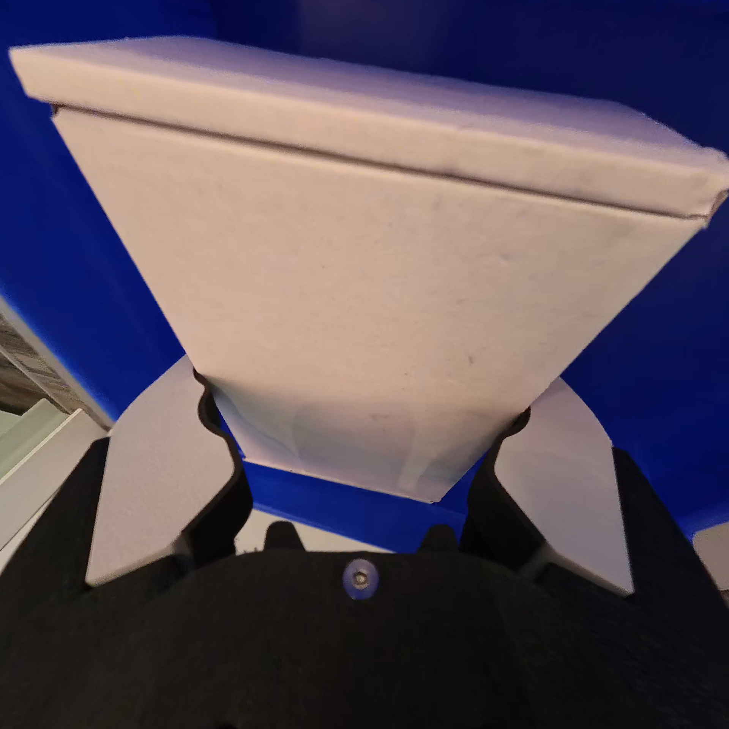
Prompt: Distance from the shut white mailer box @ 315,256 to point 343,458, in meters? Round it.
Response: The actual distance between point 343,458 and the shut white mailer box @ 315,256 is close to 0.09 m.

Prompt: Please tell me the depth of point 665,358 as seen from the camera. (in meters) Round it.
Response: From the viewpoint of this photo, point 665,358 is 0.16 m away.

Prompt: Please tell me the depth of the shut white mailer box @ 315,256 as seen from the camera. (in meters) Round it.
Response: The camera is separated from the shut white mailer box @ 315,256 by 0.06 m.

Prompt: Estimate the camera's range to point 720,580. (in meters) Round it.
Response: The photo places point 720,580 at a depth of 0.31 m.

